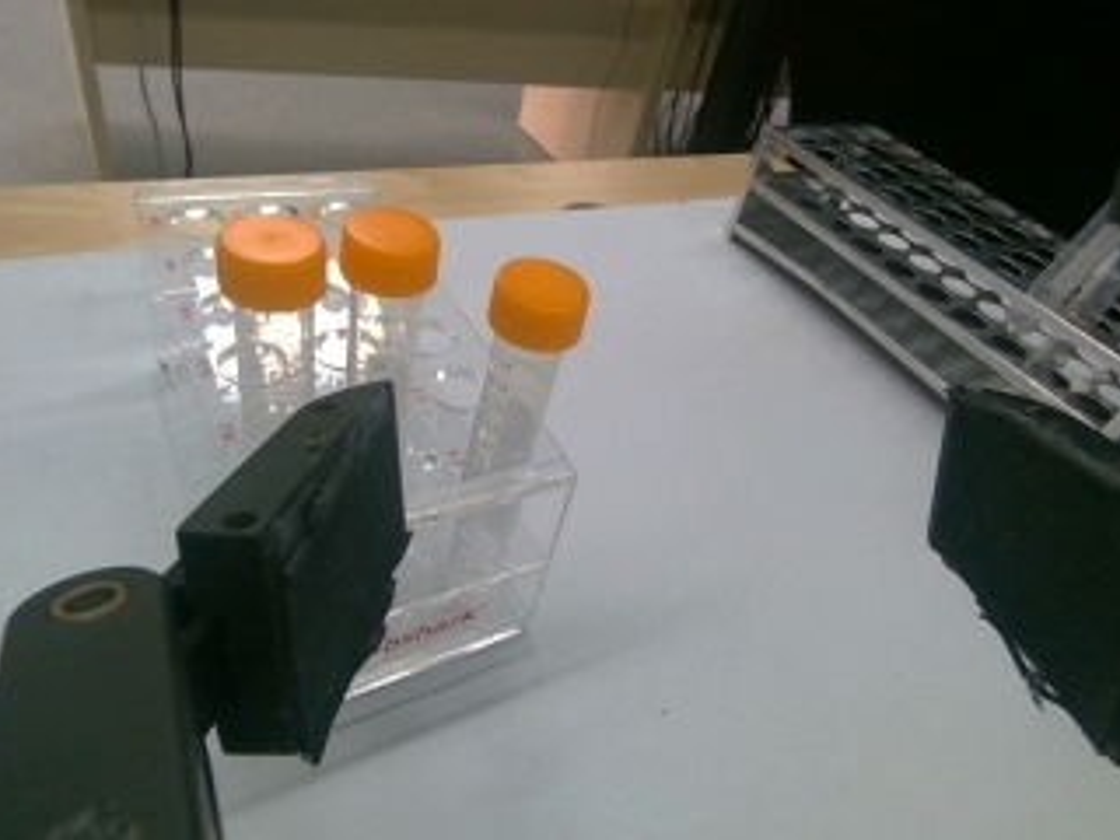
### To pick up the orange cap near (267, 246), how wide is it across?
1.9 cm.

